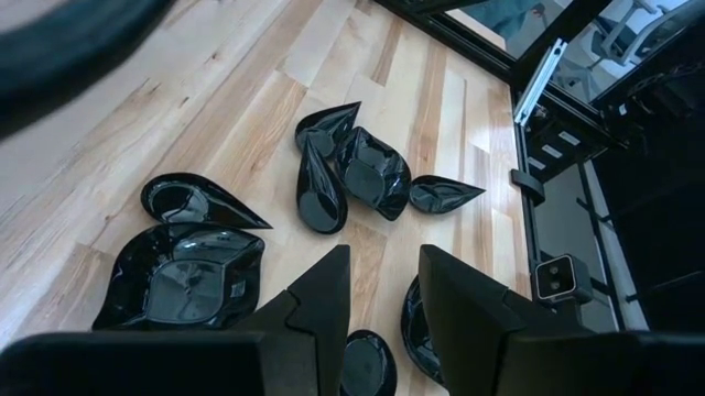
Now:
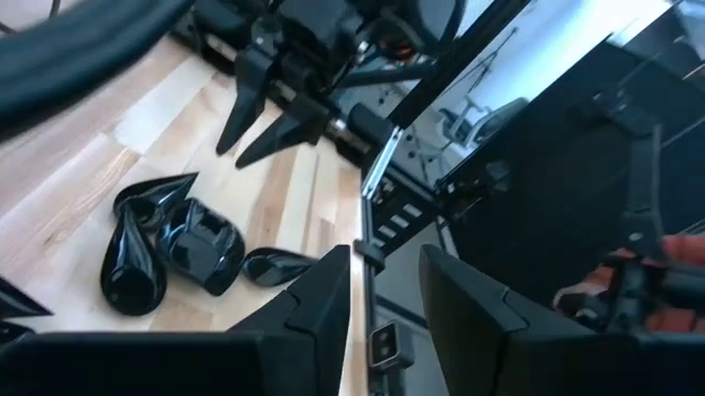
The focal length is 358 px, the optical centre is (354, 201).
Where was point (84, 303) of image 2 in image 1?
[287, 220]
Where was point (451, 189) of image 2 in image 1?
[622, 111]
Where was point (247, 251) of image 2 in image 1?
[412, 178]
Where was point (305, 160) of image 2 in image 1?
[453, 87]
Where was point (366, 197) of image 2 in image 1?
[519, 124]
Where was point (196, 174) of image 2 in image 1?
[359, 104]
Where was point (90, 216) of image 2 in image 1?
[279, 145]
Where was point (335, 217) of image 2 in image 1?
[489, 145]
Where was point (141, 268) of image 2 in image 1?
[326, 193]
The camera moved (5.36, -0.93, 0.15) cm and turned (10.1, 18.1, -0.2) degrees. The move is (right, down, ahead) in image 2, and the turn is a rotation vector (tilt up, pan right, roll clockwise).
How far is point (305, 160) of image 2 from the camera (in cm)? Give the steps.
Same point in image 1: (453, 87)
Lens distortion: small
Without the rotation = (453, 87) rotated by (-10.1, -18.1, 0.2) degrees = (336, 157)
Parallax in x = 336 - 305 = 31 px
Pixels from centre = 336 - 354 = -18 px
Depth = (focal length * move right - pixels from centre * move ahead) / parallax = (358 * 5.36 - (-18) * 0.15) / 31 = (1918.88 - (-2.7)) / 31 = 1921.58 / 31 = 62.0 cm
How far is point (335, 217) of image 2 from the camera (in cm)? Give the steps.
Same point in image 1: (489, 145)
Lens distortion: small
Without the rotation = (489, 145) rotated by (-10.1, -18.1, 0.2) degrees = (369, 211)
Parallax in x = 369 - 335 = 34 px
Pixels from centre = 369 - 354 = 15 px
Depth = (focal length * move right - pixels from centre * move ahead) / parallax = (358 * 5.36 - 15 * 0.15) / 34 = (1918.88 - 2.25) / 34 = 1916.63 / 34 = 56.4 cm
